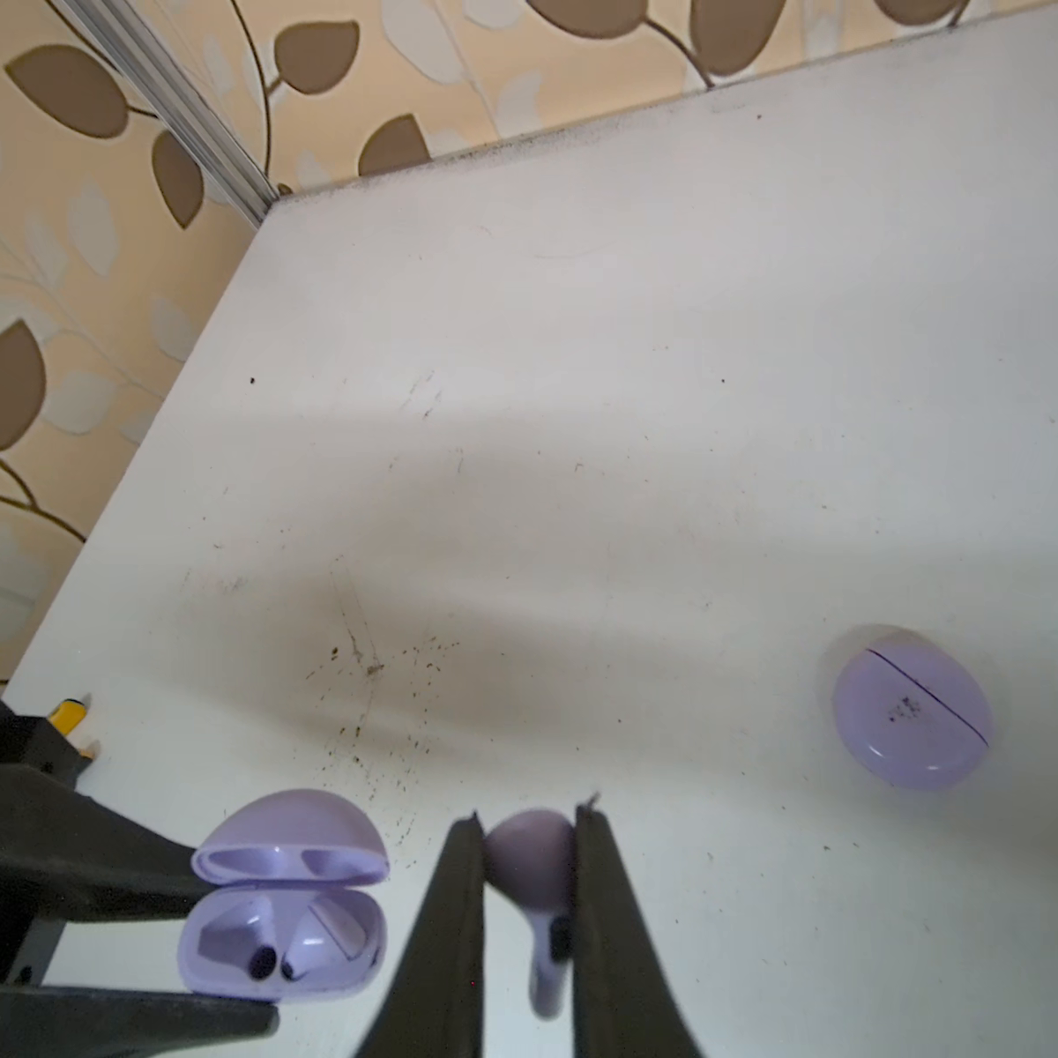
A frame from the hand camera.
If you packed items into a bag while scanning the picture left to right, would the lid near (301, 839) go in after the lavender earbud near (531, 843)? no
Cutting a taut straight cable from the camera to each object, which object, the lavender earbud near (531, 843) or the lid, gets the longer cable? the lid
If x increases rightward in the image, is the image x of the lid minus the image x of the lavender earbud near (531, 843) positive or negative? negative
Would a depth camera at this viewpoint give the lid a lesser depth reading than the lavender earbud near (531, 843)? no
